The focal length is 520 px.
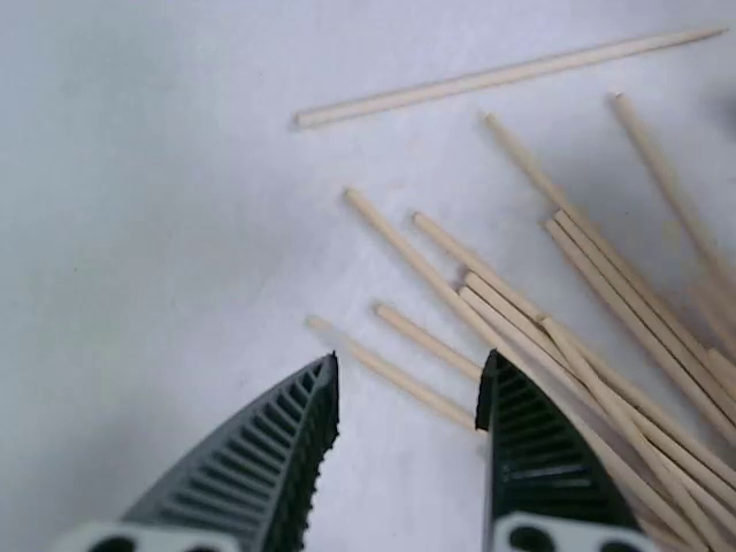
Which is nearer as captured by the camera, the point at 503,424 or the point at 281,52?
the point at 503,424

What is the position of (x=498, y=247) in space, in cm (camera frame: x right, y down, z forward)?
(5.3, -1.2, 21.4)

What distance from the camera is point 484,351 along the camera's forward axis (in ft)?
0.680

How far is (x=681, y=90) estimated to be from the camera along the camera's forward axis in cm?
22.0

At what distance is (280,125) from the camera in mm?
229

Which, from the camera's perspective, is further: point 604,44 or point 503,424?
point 604,44

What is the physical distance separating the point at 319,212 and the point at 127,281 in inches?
3.42

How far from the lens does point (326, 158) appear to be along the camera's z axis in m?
0.225

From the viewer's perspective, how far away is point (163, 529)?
0.076 m

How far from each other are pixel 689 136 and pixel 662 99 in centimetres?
1.9

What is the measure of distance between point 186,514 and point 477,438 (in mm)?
143

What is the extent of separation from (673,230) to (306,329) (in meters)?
0.154

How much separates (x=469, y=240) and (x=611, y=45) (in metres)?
0.106

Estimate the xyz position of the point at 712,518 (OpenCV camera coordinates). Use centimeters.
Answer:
(12.8, 8.9, 19.2)

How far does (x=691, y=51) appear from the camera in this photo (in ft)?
0.730

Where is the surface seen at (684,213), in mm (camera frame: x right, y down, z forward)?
(128, -26, 211)

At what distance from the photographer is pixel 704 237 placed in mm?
209

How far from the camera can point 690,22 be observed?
22.5 cm

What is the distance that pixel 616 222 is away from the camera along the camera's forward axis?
0.697 feet

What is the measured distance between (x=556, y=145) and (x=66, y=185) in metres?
0.214

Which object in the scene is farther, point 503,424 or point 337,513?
point 337,513
